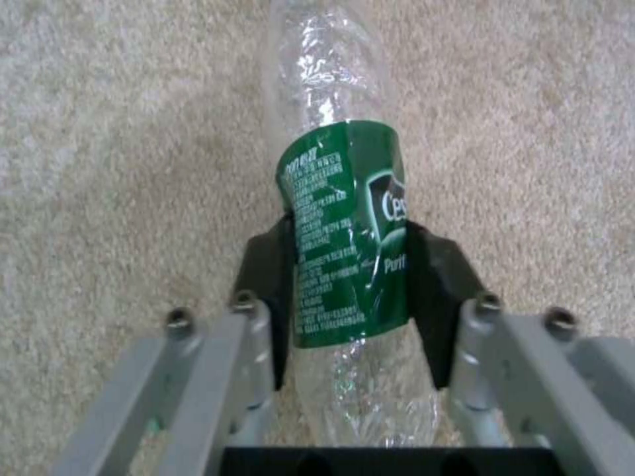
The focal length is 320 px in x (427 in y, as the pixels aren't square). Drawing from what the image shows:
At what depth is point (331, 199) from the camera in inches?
4.65

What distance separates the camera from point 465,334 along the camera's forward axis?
0.087 meters

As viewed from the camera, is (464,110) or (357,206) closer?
(357,206)

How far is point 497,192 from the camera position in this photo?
18.0cm

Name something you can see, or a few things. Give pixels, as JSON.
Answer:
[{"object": "clear bottle", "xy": [344, 264]}]

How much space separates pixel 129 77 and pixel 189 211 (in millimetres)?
62

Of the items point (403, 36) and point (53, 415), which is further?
point (403, 36)

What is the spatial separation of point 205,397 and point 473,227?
0.513ft

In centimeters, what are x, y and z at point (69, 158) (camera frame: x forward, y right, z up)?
(15.1, -11.8, 2.9)

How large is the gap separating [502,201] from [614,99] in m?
0.106

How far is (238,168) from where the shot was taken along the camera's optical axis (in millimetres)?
162

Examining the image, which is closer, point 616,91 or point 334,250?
point 334,250

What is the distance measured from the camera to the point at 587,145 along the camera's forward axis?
7.76 inches

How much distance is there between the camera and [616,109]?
0.206 metres

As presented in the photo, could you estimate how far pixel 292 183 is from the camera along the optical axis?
4.96 inches

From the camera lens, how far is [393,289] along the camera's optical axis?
0.390 ft

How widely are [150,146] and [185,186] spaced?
23 mm

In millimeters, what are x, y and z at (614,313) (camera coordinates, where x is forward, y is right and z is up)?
(182, 168, -31)
